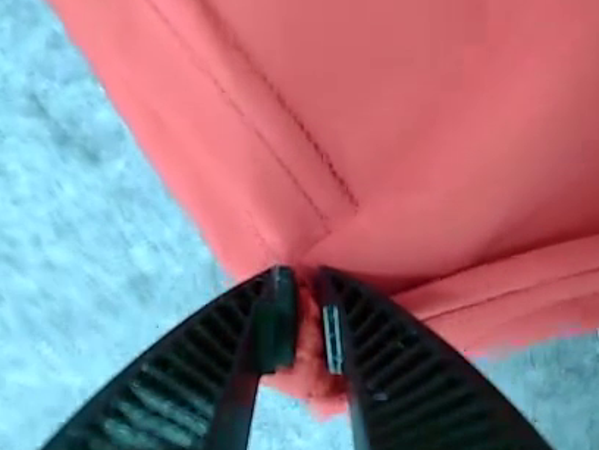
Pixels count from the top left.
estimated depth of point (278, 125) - 122 millimeters
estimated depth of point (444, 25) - 111 millimeters
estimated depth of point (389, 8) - 109 millimeters
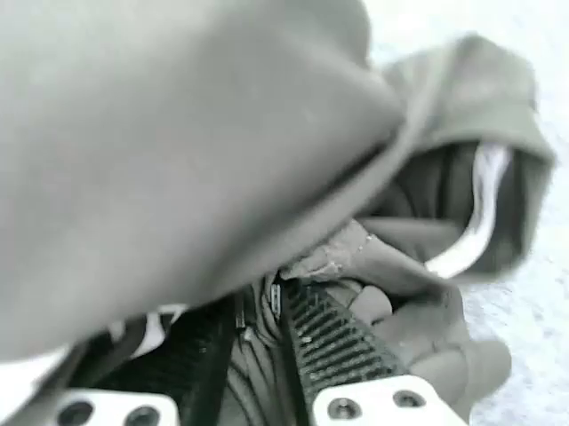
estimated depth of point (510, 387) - 162 millimeters
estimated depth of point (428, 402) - 73 millimeters
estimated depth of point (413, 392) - 75 millimeters
